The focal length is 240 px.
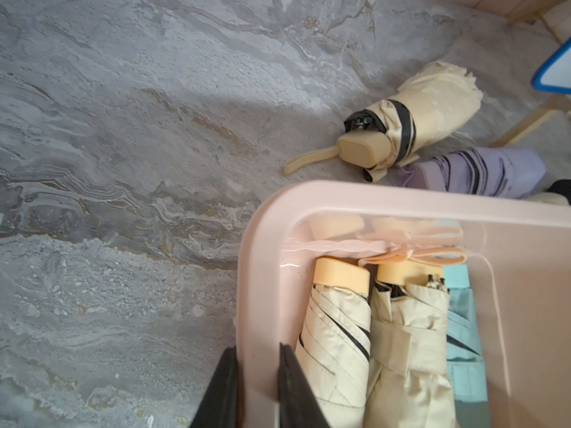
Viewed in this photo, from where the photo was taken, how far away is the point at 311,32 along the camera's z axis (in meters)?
0.294

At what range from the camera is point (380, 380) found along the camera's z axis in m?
0.170

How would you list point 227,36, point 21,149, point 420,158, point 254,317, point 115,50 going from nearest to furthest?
point 254,317 < point 21,149 < point 115,50 < point 227,36 < point 420,158

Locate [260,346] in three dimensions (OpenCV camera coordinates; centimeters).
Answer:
(-0.9, 4.3, 8.2)

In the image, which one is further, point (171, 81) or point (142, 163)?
point (171, 81)

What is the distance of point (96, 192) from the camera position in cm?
18.9

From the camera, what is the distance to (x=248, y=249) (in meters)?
0.090

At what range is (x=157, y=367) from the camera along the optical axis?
0.603 feet

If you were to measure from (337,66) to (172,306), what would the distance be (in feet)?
1.000

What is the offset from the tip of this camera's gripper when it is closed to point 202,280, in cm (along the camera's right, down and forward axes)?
(-6.4, 0.4, 11.4)

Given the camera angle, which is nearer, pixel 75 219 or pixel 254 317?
pixel 254 317

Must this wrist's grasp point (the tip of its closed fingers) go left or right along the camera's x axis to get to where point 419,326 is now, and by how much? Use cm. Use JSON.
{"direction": "right", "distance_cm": 10.2}

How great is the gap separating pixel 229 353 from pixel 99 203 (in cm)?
18.4

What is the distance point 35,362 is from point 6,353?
0.066 feet

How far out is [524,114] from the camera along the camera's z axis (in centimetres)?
39.4

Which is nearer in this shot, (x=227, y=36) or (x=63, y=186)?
(x=63, y=186)

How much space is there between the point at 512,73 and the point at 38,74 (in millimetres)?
594

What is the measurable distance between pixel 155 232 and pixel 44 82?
0.158m

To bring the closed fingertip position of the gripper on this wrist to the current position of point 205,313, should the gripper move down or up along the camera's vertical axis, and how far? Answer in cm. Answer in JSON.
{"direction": "down", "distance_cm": 3.0}

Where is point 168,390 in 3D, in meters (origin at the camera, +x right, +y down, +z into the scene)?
(-0.096, 0.136, 0.184)

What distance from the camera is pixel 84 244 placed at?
7.08 inches

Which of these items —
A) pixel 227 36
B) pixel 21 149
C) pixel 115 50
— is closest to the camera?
pixel 21 149

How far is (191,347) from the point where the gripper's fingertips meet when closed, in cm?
13.5

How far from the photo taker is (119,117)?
205mm

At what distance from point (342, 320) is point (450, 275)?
0.348 feet

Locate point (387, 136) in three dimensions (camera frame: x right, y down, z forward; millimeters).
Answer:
(93, -68, 240)

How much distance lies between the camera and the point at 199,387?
192 mm
